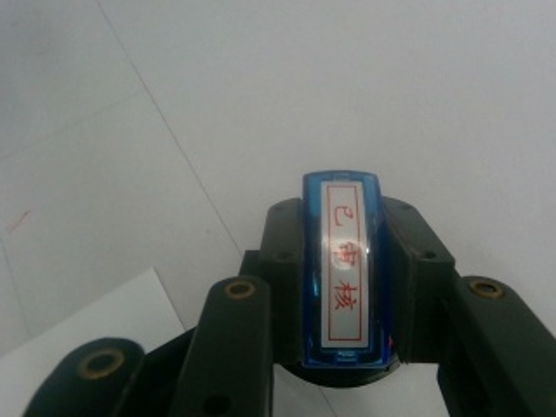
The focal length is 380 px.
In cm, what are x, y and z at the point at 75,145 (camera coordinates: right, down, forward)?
(-10.4, -3.3, 20.2)

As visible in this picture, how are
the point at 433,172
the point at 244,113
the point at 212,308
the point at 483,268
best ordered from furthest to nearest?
the point at 244,113 > the point at 433,172 > the point at 483,268 > the point at 212,308

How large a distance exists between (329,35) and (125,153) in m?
0.130

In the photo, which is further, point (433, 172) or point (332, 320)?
point (433, 172)

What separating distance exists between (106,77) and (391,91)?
0.159 metres

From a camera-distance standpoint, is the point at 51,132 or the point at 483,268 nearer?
the point at 483,268

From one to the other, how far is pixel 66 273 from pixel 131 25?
15.2 centimetres

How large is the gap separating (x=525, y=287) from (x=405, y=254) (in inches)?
4.36

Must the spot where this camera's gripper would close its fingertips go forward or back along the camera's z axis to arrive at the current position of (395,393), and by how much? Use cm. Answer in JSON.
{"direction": "forward", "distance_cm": 2.8}

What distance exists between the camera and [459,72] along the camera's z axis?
198mm

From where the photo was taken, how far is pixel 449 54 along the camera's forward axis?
0.203 m

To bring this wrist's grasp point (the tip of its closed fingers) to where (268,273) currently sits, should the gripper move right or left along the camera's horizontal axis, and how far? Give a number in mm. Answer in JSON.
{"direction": "left", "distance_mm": 19}

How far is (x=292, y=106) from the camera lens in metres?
0.199

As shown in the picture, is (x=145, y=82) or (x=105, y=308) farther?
(x=145, y=82)

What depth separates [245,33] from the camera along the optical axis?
223mm

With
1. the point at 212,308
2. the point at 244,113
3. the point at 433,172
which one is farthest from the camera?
the point at 244,113

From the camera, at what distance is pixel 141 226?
7.07 inches

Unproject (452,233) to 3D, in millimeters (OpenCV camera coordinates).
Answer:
(78, 11, 162)

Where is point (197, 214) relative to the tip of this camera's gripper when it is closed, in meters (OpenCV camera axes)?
(-0.054, -0.004, 0.068)

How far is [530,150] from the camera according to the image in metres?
0.175

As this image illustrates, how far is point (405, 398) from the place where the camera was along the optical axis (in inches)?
5.45

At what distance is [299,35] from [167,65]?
0.254ft

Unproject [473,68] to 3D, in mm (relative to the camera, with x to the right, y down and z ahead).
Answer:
(107, -76, 198)

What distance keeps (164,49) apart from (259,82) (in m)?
0.063

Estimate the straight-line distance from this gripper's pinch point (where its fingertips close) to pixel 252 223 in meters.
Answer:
0.069

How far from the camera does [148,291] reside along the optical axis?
167 mm

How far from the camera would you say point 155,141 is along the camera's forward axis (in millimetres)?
198
